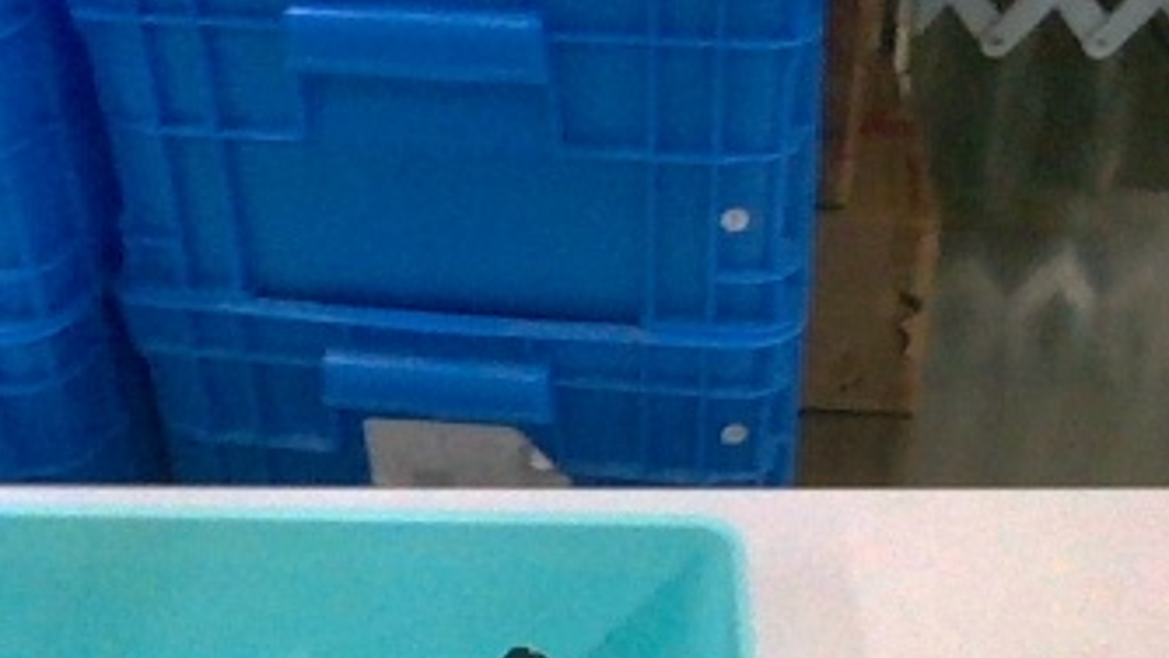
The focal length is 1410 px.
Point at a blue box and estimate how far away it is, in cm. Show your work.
Pixel: (344, 127)
Edge pixels: (110, 136), (820, 62)
Size in the image = sqrt((820 - 110)^2 + (136 - 62)^2) = 714 px
Real size: about 30.3 cm
Depth = focal length * real size / size in the image = 1410 * 30.3 / 714 = 59.8 cm
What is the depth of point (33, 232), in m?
0.600
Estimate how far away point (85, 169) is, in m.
0.621
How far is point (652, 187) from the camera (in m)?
0.585
